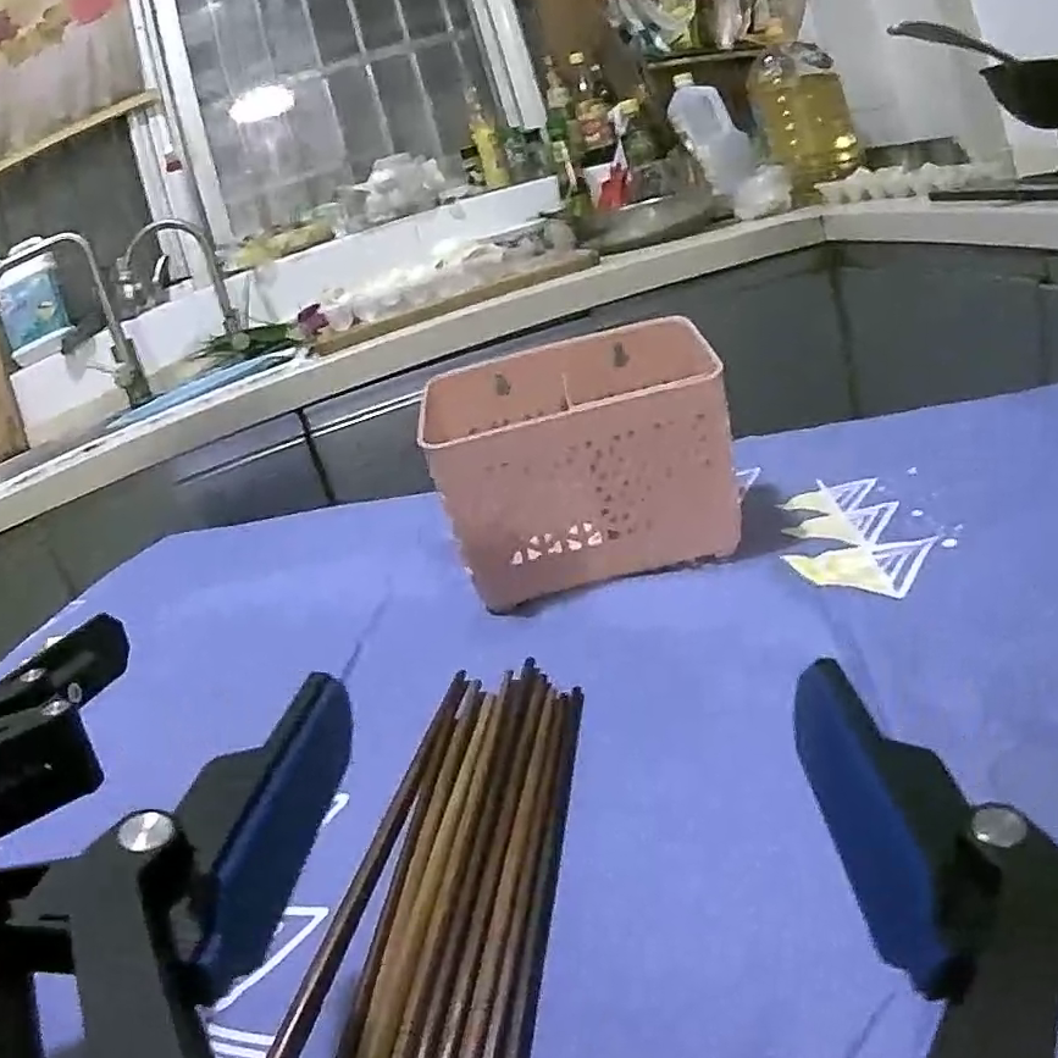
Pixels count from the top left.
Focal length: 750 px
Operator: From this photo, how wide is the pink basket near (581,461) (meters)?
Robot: 0.159 m
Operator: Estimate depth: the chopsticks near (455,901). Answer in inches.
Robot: 9.4 in or so.
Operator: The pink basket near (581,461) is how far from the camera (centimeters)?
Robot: 38.9 cm from the camera.
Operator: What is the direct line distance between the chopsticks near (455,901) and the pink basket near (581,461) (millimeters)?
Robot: Just about 226 mm.
